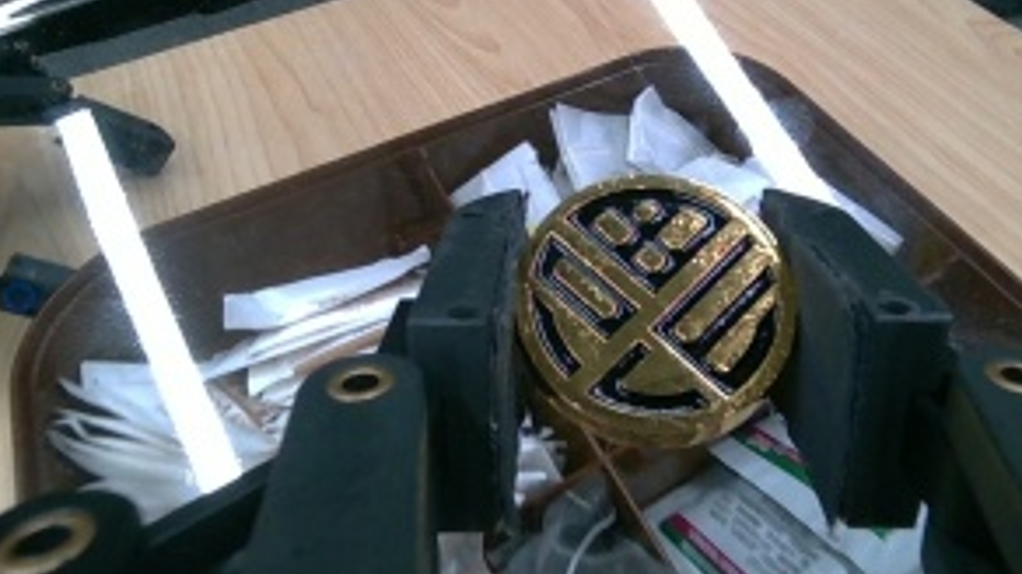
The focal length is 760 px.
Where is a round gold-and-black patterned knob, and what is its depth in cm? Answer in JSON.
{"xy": [656, 295], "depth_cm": 8.9}
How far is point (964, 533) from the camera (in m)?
0.067
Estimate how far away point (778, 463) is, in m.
0.203
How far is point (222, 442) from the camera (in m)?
0.201
